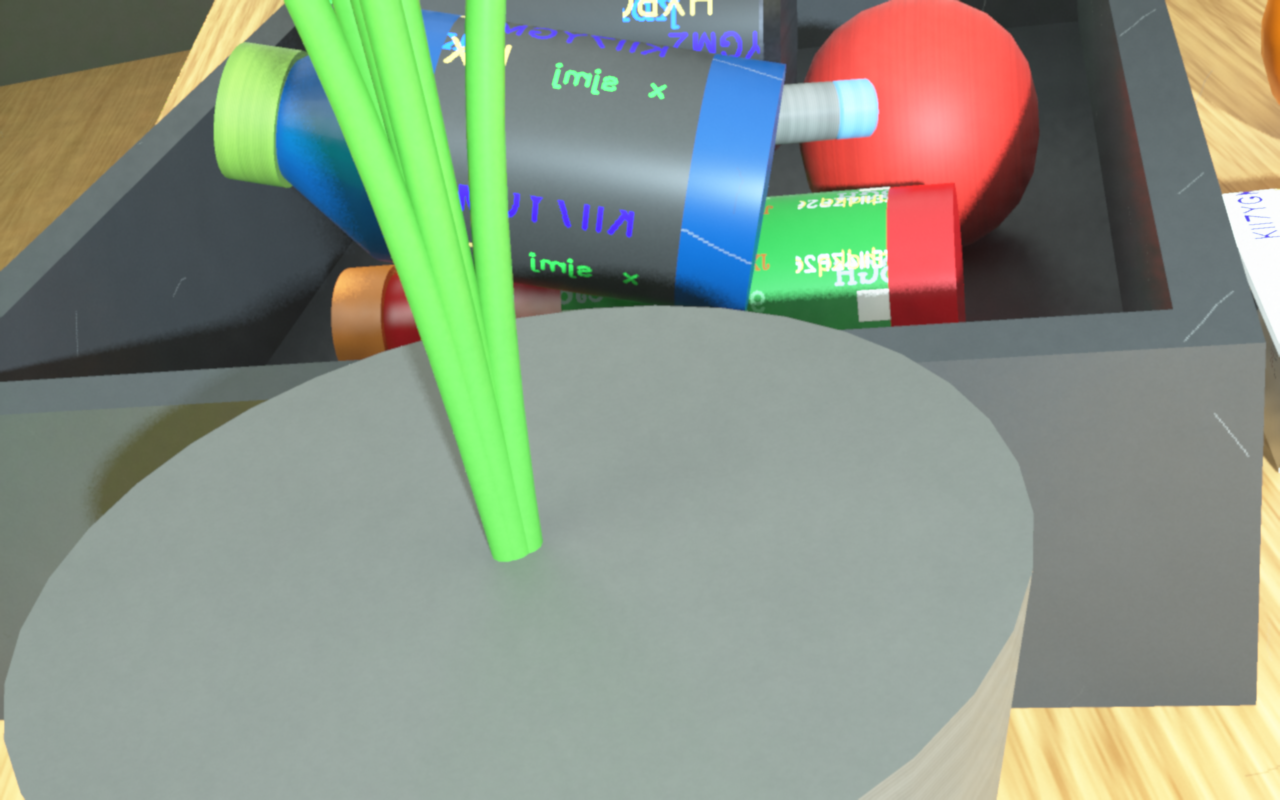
The bottle at (584, 156): more than 100 millimeters from the lens or not? Format: JSON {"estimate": true}
What's the range from the camera to the spot at pixel (646, 731), in millimeters? Format: JSON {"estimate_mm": 166}
The spot at pixel (58, 539) — depth, in millimeters? Format: JSON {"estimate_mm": 333}
